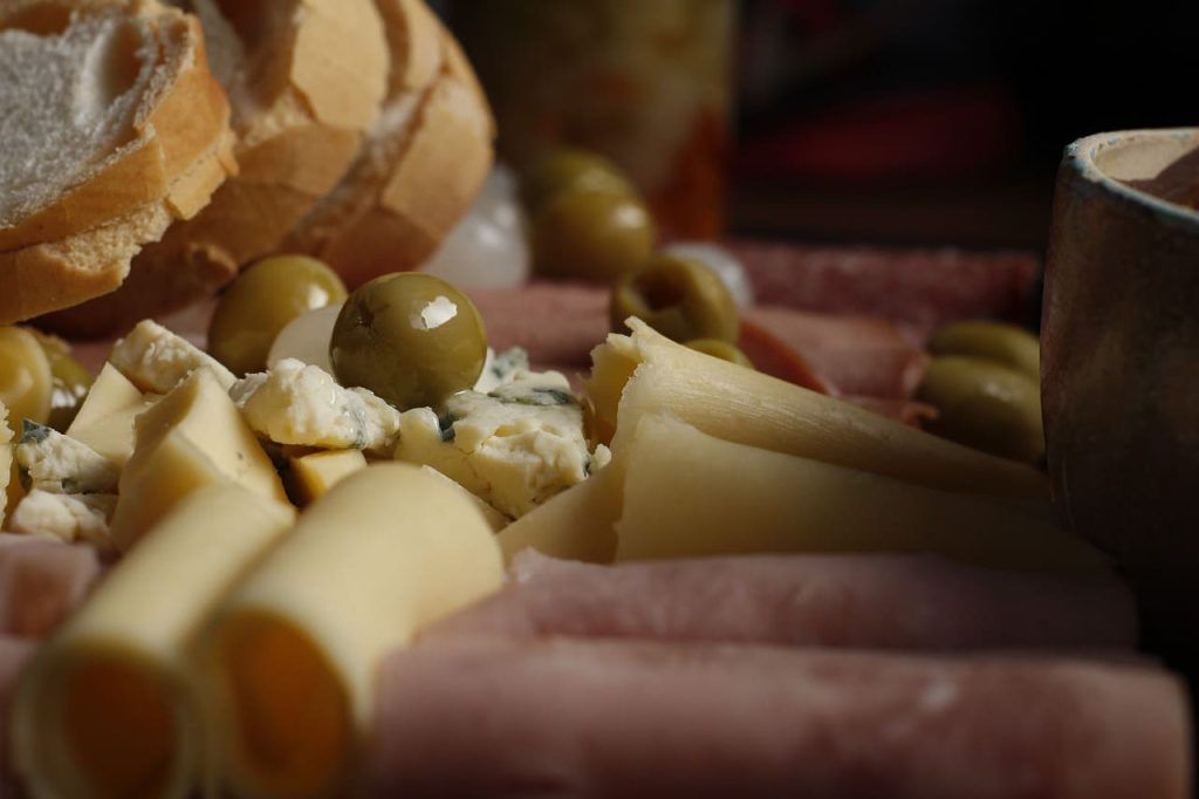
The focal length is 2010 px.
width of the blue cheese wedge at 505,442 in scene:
26mm
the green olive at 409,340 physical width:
20mm
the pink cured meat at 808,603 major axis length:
85mm
